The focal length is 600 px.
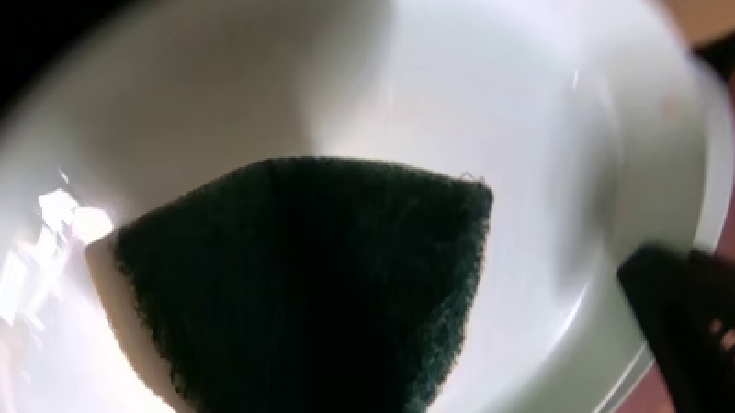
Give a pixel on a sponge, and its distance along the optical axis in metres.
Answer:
[311,305], 0.074 metres

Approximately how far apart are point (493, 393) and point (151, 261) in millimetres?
157

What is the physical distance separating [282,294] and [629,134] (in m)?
0.116

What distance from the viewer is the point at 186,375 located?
7.0 centimetres

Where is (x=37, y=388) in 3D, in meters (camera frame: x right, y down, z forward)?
(-0.071, 0.039, 0.120)

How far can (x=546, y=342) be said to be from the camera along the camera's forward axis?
7.68 inches

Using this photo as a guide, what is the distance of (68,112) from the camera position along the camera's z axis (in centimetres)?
9.8

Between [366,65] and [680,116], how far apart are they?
3.03 inches

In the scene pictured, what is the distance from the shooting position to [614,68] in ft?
0.465

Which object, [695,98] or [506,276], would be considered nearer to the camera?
[695,98]

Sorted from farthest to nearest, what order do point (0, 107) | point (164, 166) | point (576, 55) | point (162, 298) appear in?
point (576, 55), point (164, 166), point (0, 107), point (162, 298)

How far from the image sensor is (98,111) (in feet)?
0.333

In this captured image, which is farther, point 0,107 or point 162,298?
point 0,107

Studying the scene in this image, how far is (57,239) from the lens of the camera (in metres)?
0.108

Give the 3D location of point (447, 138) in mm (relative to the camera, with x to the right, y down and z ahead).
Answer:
(18, -16, 144)

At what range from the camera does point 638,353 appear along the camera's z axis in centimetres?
18.6

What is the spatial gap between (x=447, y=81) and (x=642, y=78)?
0.147 ft

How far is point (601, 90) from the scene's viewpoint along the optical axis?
14.7 centimetres
